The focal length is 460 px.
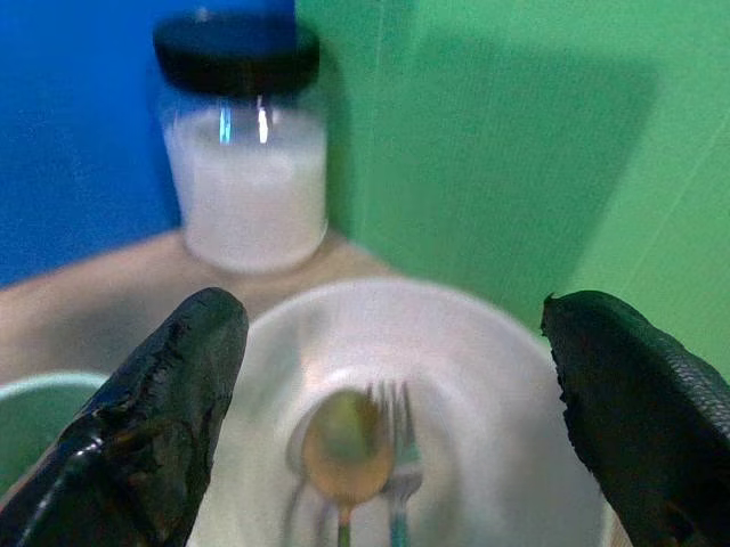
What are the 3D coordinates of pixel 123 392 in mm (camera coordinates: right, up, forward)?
(-33, -17, 62)

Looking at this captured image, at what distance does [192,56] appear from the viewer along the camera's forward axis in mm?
218

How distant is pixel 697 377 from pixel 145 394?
0.250ft

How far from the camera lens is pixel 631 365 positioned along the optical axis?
0.234 feet

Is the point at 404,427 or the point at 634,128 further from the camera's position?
the point at 404,427

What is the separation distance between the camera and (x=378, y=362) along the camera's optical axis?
219 mm

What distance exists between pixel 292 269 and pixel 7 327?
0.581 ft

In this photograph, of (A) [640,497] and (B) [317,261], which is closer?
(A) [640,497]

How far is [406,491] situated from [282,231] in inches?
6.80

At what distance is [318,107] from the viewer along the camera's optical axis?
0.287 meters

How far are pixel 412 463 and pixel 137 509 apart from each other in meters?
0.169

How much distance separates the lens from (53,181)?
0.293 meters

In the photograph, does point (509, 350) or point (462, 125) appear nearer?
point (509, 350)

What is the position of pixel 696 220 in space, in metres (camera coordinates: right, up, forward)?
(0.130, 0.019, 0.180)

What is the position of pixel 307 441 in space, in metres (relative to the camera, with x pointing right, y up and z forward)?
(-0.026, -0.077, 0.205)

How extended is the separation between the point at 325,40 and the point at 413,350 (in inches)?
7.42

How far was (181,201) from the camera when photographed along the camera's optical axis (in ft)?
0.933

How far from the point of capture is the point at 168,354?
70 mm

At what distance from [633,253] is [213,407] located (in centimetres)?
19.4

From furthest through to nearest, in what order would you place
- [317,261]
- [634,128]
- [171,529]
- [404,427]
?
[317,261], [404,427], [634,128], [171,529]

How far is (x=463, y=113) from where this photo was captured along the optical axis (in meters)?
0.231

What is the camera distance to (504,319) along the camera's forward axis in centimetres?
19.8

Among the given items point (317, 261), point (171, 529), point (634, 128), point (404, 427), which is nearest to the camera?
point (171, 529)
